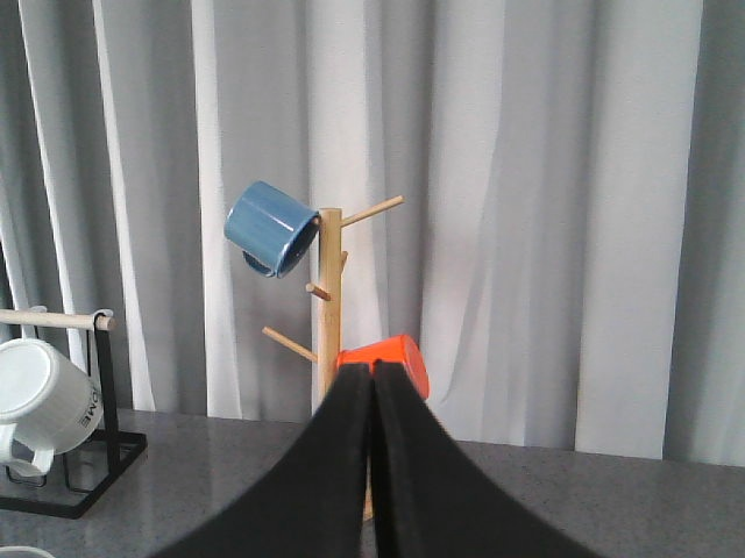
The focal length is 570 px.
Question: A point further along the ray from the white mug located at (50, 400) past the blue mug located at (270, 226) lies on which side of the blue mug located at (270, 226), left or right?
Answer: right

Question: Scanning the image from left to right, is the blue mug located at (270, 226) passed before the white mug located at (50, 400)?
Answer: no

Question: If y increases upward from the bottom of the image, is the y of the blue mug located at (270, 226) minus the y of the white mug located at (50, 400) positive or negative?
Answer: positive

